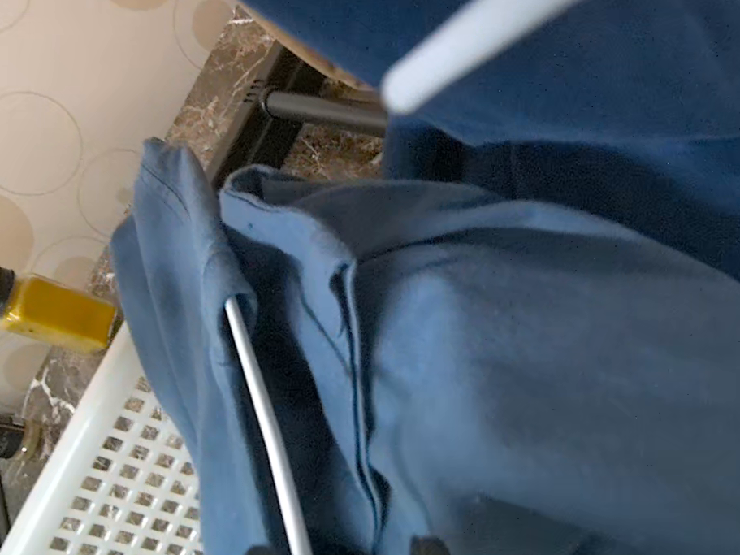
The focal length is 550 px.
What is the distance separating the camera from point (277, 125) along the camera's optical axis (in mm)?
410

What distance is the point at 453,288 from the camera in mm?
134

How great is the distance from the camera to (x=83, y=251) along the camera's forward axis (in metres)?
0.637

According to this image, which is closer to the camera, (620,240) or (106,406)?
(620,240)

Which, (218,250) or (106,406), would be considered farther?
(106,406)

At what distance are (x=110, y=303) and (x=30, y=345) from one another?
0.200 metres

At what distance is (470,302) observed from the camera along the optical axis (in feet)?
0.431

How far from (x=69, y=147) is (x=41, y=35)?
11.0cm

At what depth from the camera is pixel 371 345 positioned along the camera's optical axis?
0.453ft

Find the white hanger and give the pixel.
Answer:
(267, 417)

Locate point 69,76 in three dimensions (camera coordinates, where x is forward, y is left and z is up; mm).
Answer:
(569, 327, 204)

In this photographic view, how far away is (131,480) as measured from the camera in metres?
0.259

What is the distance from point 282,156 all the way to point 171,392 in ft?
0.778

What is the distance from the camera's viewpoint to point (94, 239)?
2.103ft

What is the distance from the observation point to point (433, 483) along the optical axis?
4.56 inches

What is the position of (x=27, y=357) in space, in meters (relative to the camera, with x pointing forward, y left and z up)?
(0.636, 0.412, -0.088)

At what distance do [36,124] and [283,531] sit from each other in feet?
1.958
